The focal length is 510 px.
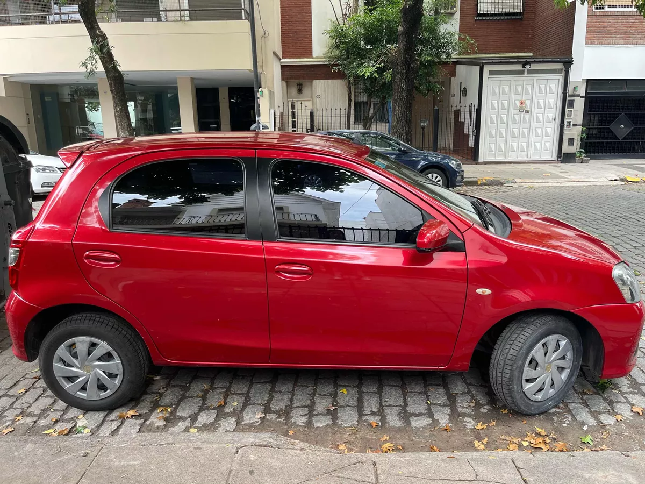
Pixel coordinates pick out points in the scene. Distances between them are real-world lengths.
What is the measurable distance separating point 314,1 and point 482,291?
1870 cm

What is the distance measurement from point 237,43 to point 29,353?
42.4 feet

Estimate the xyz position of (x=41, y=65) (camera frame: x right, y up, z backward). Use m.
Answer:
(-8.16, 5.13, -14.80)

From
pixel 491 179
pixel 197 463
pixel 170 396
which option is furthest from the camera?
pixel 491 179

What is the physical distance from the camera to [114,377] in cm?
337

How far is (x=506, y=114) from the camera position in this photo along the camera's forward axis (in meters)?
17.2

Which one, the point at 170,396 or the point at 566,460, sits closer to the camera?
the point at 566,460

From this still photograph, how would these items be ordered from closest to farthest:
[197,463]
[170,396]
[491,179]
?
[197,463]
[170,396]
[491,179]

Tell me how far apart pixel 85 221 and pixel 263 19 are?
617 inches

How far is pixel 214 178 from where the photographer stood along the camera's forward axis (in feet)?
10.8

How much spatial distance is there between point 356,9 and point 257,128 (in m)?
10.1

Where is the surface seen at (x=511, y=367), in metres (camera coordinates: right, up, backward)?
(1.18, -0.78, -3.18)

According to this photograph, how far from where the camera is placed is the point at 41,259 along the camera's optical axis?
3.21 meters

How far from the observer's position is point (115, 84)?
11633 millimetres

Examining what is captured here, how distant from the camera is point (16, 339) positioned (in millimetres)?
3383

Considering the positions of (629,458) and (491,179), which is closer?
(629,458)

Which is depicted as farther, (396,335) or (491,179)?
(491,179)

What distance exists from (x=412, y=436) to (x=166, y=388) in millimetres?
1810

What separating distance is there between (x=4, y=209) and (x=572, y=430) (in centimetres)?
544

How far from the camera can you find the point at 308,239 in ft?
10.4

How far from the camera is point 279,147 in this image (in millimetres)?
3303

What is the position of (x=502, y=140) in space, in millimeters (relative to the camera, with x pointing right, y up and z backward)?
(6197, 3500, -17500)

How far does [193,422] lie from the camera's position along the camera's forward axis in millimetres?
3338
